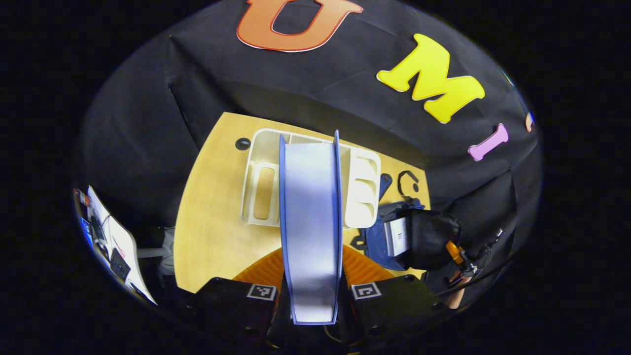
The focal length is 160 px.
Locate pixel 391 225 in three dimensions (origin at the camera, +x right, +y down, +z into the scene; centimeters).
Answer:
(28.3, 19.1, 50.9)

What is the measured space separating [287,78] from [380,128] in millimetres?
374

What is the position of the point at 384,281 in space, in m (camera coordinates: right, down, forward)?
(0.040, 0.066, 0.065)

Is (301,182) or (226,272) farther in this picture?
(226,272)

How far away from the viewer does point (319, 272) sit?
0.305 ft

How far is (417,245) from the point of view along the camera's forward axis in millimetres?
448

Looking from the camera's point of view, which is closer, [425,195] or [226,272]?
[226,272]

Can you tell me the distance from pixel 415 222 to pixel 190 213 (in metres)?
0.76

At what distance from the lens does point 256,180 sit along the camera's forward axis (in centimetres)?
44.6

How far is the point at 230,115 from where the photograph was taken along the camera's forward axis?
0.50 meters

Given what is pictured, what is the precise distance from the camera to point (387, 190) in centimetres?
61.3

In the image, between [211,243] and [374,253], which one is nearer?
[211,243]

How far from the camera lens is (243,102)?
0.45m

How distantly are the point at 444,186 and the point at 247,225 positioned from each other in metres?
0.93

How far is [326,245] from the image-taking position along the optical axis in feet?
0.32

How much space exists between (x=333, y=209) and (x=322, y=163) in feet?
0.12

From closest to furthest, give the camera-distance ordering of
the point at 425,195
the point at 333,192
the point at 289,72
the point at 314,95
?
the point at 333,192, the point at 289,72, the point at 314,95, the point at 425,195

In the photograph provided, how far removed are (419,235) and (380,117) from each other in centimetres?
50.0

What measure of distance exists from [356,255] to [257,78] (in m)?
0.51

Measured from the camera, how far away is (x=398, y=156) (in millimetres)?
667

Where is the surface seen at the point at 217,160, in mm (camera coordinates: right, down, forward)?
(-317, -69, 435)

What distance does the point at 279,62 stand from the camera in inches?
11.46

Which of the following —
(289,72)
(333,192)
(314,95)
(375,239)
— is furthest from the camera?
(375,239)
